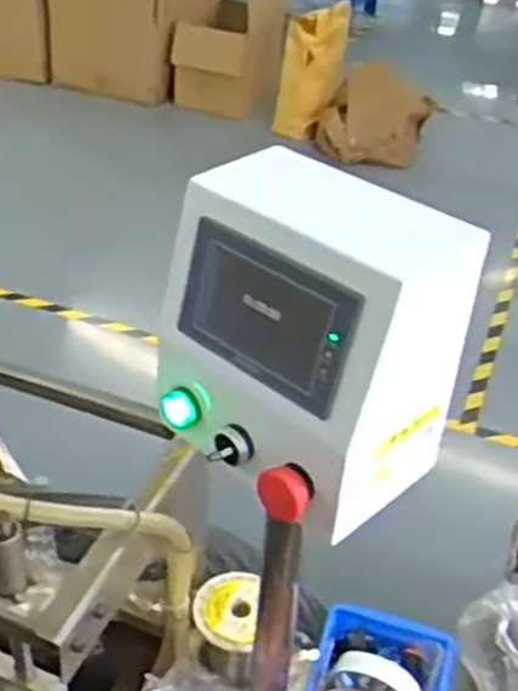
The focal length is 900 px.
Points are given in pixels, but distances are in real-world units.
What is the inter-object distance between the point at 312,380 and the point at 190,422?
126 mm

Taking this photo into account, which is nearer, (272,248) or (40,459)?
(272,248)

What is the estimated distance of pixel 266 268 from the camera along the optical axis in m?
0.57

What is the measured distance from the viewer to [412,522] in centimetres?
187.9

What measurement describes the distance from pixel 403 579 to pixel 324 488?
1.44 m

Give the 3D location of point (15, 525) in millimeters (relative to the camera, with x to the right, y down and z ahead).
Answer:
(-185, 137, 669)

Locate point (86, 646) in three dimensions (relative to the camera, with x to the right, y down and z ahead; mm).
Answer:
(-135, 236, 689)

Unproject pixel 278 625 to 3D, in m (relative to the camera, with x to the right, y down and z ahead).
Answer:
(0.018, 0.255, 0.815)

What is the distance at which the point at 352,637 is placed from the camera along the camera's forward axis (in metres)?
0.95

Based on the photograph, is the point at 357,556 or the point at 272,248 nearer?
the point at 272,248

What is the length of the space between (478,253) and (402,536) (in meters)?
1.43

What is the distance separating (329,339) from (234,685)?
537 millimetres

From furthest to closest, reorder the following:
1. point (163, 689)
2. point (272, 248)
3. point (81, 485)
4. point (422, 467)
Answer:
point (81, 485) > point (163, 689) > point (422, 467) > point (272, 248)

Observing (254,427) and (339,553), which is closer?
(254,427)

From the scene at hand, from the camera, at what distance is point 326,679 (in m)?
0.91

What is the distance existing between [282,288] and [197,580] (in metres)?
0.50

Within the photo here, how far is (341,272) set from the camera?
1.743 ft

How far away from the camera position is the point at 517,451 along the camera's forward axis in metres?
2.33

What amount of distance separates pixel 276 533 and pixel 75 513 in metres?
0.17

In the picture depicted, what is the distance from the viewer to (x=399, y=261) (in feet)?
2.02

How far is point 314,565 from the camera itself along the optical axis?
203.2 cm

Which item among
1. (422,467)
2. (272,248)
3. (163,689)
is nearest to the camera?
(272,248)

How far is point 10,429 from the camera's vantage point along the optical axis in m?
2.03
